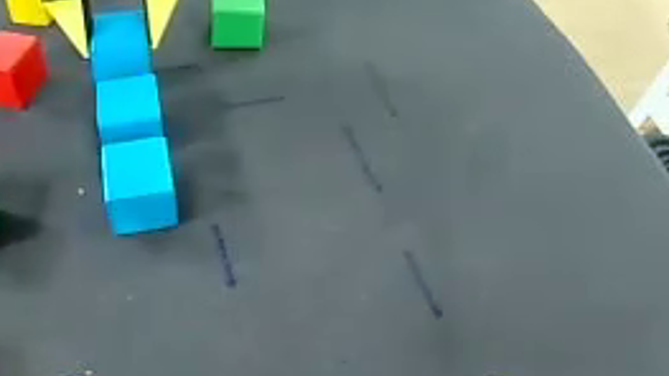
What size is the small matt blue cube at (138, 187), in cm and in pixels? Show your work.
True span ~ 3.9 cm
Endpoints: (132, 143), (145, 231)
Span in pixels = sqrt((145 - 132)**2 + (231 - 143)**2) = 89 px
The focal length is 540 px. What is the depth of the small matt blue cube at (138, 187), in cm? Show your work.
Depth = focal length * true span / span in pixels = 540 * 3.9 / 89 = 23.7 cm
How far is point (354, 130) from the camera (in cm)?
29.0
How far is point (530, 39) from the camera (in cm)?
36.6
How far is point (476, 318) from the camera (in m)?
0.236
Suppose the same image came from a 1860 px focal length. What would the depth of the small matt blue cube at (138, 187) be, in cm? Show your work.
Depth = focal length * true span / span in pixels = 1860 * 3.9 / 89 = 81.5 cm
